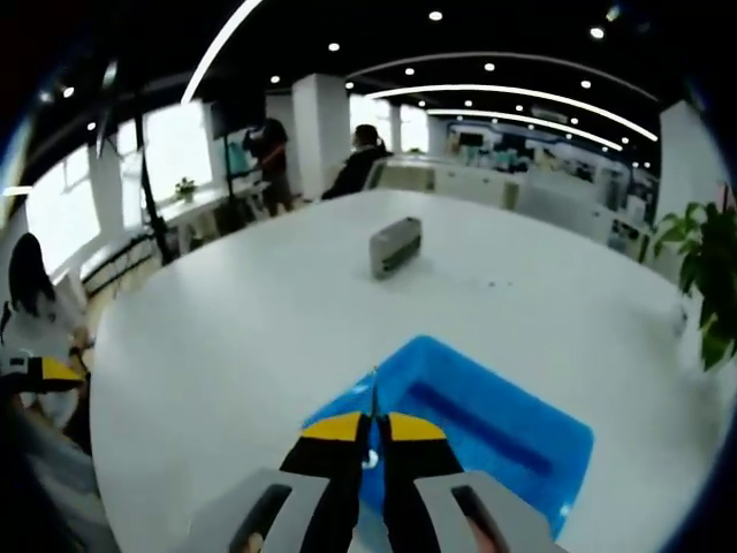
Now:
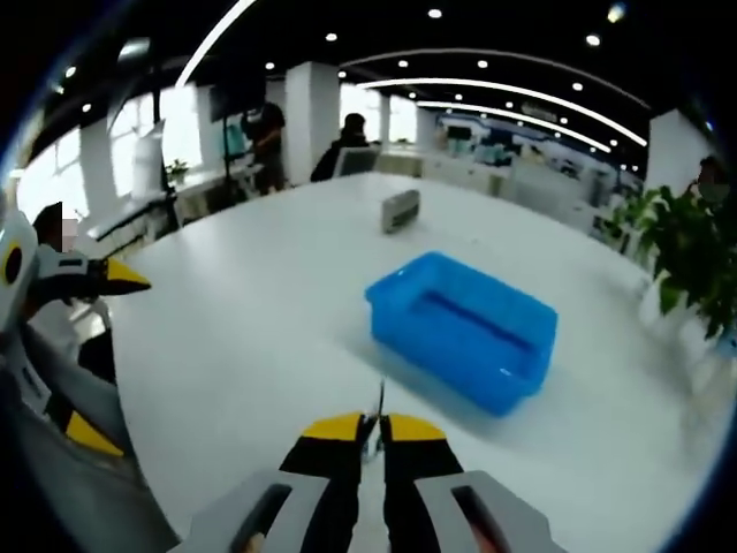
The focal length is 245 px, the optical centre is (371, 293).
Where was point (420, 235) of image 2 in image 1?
[422, 278]
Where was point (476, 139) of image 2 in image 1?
[488, 146]
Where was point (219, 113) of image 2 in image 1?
[220, 131]
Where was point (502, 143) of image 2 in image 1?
[515, 148]
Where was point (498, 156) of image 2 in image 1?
[511, 161]
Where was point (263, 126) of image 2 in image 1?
[265, 143]
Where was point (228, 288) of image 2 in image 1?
[188, 359]
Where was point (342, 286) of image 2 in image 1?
[307, 369]
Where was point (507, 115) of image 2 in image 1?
[518, 119]
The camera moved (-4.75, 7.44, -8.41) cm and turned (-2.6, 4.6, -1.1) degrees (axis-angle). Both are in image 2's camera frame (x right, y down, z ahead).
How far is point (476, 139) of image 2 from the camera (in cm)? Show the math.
Match in image 1: (488, 146)
Lens distortion: too large to triangulate
Depth by eye ≈ 406.5 cm
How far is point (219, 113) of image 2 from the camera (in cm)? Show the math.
Match in image 1: (220, 131)
Lens distortion: too large to triangulate
Depth by eye ≈ 115.0 cm
